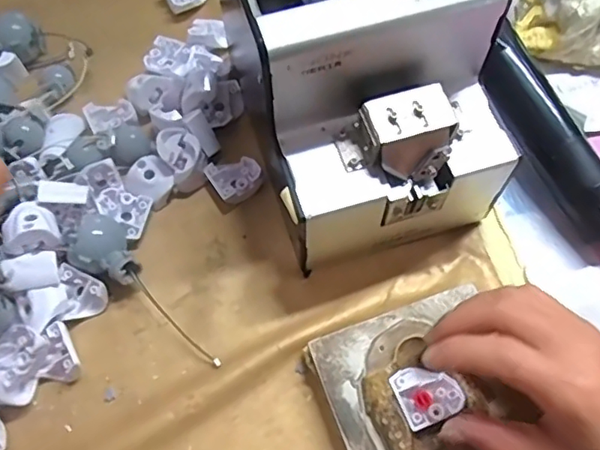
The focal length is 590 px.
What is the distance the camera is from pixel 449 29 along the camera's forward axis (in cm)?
30.5

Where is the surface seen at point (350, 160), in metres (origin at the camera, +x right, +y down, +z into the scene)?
(0.027, -0.035, 0.317)

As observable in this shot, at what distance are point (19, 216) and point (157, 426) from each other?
15.0 centimetres

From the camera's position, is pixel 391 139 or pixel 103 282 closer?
pixel 391 139

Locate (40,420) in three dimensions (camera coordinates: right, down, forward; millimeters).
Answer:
(-148, 112, 336)

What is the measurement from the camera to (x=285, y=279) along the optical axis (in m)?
0.369

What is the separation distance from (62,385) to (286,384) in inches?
5.15

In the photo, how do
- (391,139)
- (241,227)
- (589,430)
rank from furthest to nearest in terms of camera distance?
(241,227), (391,139), (589,430)

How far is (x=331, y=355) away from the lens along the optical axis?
32.5cm

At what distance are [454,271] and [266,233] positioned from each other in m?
0.122

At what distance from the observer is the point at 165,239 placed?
0.387m

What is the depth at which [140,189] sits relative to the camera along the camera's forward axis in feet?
1.288

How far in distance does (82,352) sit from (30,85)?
226 mm

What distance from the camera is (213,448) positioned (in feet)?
1.064

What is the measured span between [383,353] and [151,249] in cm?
16.5

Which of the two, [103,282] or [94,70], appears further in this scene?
[94,70]

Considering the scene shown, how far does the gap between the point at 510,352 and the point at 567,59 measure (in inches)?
10.44

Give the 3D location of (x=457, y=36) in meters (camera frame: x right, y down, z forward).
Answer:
(0.083, -0.100, 0.311)

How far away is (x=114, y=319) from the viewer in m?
0.363

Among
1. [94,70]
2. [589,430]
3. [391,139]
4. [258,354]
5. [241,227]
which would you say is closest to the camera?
[589,430]

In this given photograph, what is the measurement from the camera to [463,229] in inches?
15.03

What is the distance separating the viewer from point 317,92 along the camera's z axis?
1.060 ft
